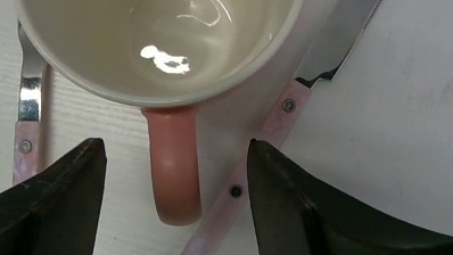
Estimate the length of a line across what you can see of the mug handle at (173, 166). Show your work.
Physical size ≈ 1.3 cm
Endpoints: (151, 168), (196, 165)
Size in pixels = √((196 - 151)² + (168 - 165)²) = 45 px
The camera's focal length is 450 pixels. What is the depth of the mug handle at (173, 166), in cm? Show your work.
Distance = focal length · physical size / size in pixels = 450 · 1.3 / 45 = 13.0 cm
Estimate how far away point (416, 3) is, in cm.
21.3
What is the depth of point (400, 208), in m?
0.203
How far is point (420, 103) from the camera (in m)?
0.208
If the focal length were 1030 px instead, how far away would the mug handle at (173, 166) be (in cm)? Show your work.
Distance = focal length · physical size / size in pixels = 1030 · 1.3 / 45 = 29.8 cm
